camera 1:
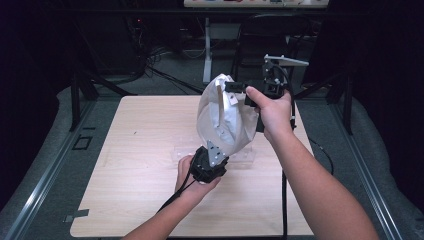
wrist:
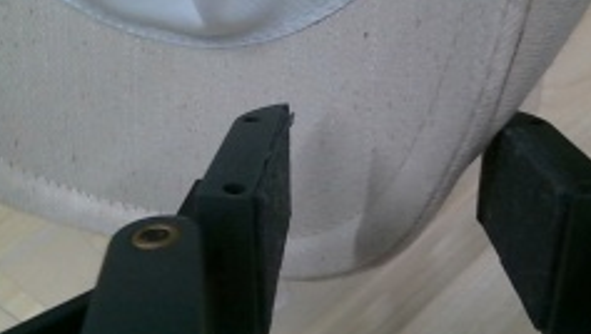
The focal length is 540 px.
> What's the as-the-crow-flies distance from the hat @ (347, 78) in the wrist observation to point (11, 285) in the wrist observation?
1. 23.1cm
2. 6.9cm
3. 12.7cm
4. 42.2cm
1
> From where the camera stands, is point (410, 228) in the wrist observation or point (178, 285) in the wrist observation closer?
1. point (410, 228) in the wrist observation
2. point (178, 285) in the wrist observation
2
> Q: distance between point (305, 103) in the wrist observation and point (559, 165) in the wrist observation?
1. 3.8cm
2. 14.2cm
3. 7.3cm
3
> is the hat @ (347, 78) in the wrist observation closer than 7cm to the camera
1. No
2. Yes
1
